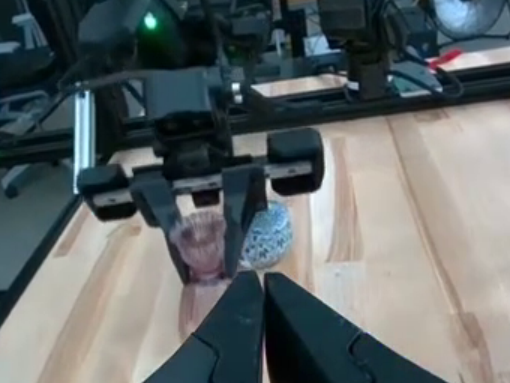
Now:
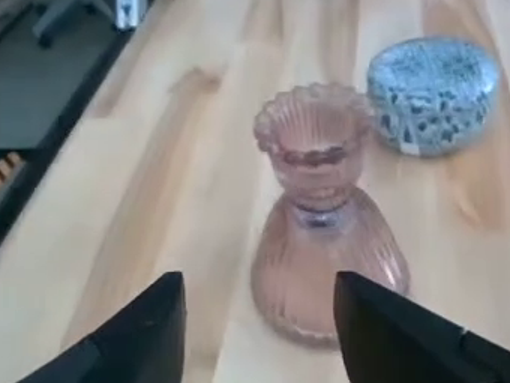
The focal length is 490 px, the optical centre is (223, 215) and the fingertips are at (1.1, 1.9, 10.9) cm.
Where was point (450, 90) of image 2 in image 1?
[258, 229]
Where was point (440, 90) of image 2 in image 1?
[253, 230]
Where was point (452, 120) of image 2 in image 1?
[263, 246]
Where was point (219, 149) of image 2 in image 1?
[136, 272]
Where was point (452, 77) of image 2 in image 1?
[261, 222]
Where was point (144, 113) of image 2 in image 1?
[90, 252]
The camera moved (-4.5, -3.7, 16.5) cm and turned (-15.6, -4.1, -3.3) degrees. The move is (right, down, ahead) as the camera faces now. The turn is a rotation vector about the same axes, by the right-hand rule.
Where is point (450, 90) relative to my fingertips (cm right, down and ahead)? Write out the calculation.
Match in image 1: (258, 229)
Lens distortion: small
Without the rotation = (258, 229) rotated by (15.6, 4.1, 3.3) degrees = (298, 96)
Shift in x = 298 - 450 = -152 px
Pixels from centre = 298 - 223 = 75 px
Depth = (focal length * move right - pixels from centre * move ahead) / shift = (490 * (-4.5) - 75 * 16.5) / (-152) = (-2205 - 1237.5) / (-152) = -3442.5 / (-152) = 22.6 cm
Right of the camera = (x - centre x) * depth / focal length = (450 - 223) * 22.6 / 490 = 10.5 cm
Down from the camera = (y - centre y) * depth / focal length = (90 - 215) * 22.6 / 490 = -5.8 cm
Offset = (right, down, depth) - fingertips = (10.5, -5.8, 22.6) - (1.1, 1.9, 10.9) = (9.4, -7.7, 11.7) cm
Between the fingers? no
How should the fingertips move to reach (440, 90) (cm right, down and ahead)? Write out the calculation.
Match in image 1: (253, 230)
Lens distortion: small
Without the rotation = (253, 230) rotated by (15.6, 4.1, 3.3) degrees = (293, 97)
Shift in x = 293 - 440 = -147 px
Pixels from centre = 293 - 223 = 70 px
Depth = (focal length * move right - pixels from centre * move ahead) / shift = (490 * (-4.5) - 70 * 16.5) / (-147) = (-2205 - 1155) / (-147) = -3360 / (-147) = 22.9 cm
Right of the camera = (x - centre x) * depth / focal length = (440 - 223) * 22.9 / 490 = 10.1 cm
Down from the camera = (y - centre y) * depth / focal length = (90 - 215) * 22.9 / 490 = -5.8 cm
Offset = (right, down, depth) - fingertips = (10.1, -5.8, 22.9) - (1.1, 1.9, 10.9) = (9.0, -7.7, 12.0) cm
Between the fingers? no
